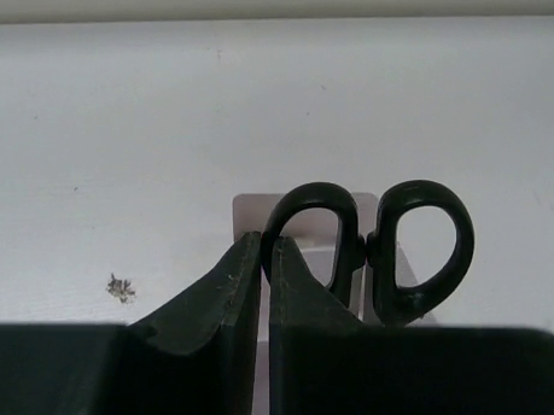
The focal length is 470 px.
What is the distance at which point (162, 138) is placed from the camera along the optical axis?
0.384m

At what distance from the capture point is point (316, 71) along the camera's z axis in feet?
1.426

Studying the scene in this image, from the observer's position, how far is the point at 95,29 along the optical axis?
431 mm

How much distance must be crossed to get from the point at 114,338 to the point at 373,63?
451 mm

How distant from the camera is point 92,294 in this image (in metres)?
0.319

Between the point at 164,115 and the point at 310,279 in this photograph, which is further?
the point at 164,115

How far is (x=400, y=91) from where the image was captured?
434 millimetres

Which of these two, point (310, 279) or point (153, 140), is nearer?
point (310, 279)

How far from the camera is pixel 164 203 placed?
35.7 cm

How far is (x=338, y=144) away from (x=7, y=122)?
269mm

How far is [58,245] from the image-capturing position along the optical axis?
333 millimetres

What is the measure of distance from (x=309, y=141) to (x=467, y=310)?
18.0 centimetres

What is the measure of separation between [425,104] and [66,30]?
1.104 ft

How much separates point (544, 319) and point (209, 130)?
0.296 m

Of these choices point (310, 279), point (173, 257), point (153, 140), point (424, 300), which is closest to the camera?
point (310, 279)

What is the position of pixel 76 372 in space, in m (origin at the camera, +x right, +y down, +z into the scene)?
(-0.014, 0.011, 0.033)

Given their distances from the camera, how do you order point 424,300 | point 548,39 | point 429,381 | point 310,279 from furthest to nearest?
point 548,39 > point 424,300 > point 310,279 > point 429,381

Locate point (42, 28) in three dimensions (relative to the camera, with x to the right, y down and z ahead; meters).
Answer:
(-0.214, -0.164, 0.425)

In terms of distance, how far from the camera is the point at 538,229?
0.379 m

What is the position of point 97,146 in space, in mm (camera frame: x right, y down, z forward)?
(-143, -48, 374)

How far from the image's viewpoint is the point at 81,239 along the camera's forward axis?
33.7cm

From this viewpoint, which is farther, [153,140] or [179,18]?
[179,18]

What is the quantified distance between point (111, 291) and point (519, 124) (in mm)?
378
